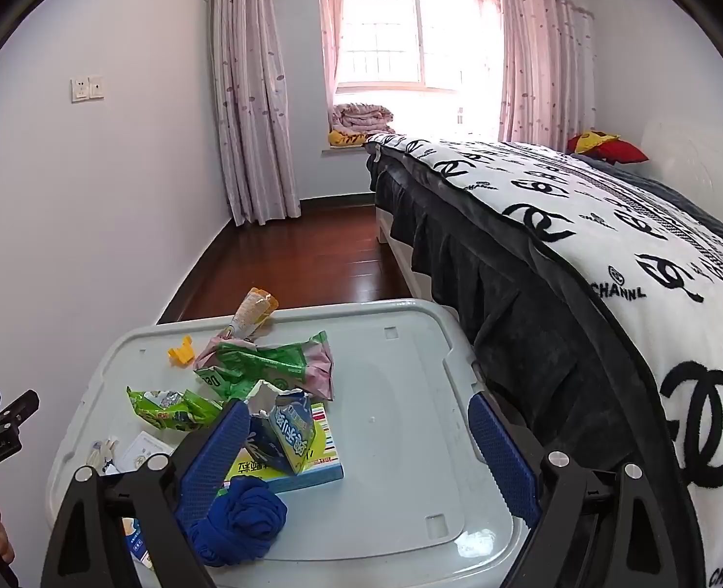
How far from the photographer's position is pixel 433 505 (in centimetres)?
23.4

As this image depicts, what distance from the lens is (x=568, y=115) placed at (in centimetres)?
174.4

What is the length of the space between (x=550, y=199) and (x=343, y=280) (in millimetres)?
1024

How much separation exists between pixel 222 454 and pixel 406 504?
0.785 ft

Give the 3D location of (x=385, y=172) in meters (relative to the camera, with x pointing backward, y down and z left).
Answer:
(-0.991, -0.428, -0.084)

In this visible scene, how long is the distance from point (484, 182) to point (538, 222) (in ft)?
0.612

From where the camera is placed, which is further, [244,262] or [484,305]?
[244,262]

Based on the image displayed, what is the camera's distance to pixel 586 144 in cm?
167.1

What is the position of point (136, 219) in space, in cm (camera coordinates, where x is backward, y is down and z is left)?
(-85.9, -29.8, 83.4)

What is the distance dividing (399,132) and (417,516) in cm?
249.4

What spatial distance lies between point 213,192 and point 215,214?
0.145m

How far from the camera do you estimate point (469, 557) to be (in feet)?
0.588

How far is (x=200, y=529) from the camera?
16.3cm

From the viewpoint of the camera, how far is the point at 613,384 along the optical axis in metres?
0.176

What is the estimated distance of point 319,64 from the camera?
1.581 meters

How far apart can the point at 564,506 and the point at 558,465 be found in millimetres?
16

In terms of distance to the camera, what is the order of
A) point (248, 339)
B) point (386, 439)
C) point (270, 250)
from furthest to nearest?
point (270, 250) > point (248, 339) > point (386, 439)

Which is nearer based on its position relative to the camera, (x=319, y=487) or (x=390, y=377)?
(x=319, y=487)

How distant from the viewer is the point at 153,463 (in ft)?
0.190

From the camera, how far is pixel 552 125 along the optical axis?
1.810m

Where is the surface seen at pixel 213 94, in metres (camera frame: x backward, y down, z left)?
(-1.490, -1.365, 0.974)

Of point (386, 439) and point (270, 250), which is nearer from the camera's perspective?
point (386, 439)

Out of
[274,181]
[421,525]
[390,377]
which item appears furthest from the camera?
[274,181]
